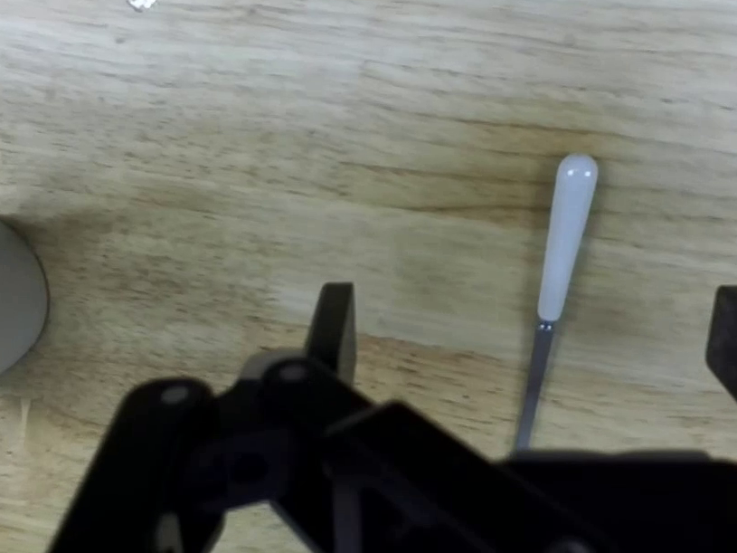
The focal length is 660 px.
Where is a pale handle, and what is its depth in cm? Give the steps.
Position in the image: (575, 185)
Edges: (548, 320), (581, 154)
Apparent size = sqrt((581 - 548)^2 + (320 - 154)^2) = 169 px
Actual size: about 6.1 cm
Depth = focal length * actual size / apparent size = 660 * 6.1 / 169 = 23.8 cm
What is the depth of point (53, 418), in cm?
27.8
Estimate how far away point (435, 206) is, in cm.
24.5
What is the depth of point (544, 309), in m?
0.24
